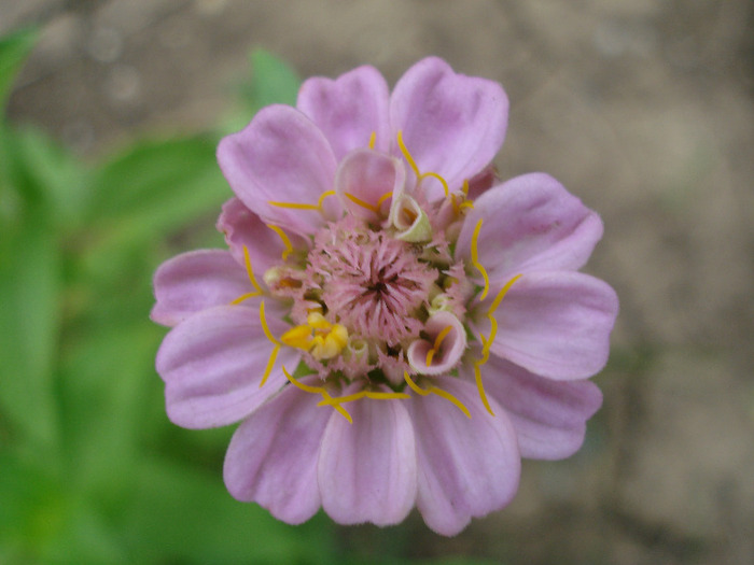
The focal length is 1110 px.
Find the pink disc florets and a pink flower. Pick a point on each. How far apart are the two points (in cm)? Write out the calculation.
Pink disc florets: pixel (371, 281), depth: about 12.2 cm
Pink flower: pixel (385, 307), depth: about 12.1 cm
Offset across the image: about 0.3 cm
Depth offset = 12.2 - 12.1 = 0.1 cm
Distance = sqrt(offset across the image^2 + depth offset^2) = sqrt(0.3^2 + 0.1^2) = 0.3 cm
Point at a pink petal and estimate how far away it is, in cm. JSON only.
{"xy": [462, 457], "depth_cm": 11.9}
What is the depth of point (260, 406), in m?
0.119
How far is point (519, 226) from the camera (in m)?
0.120
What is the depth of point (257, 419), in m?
0.120
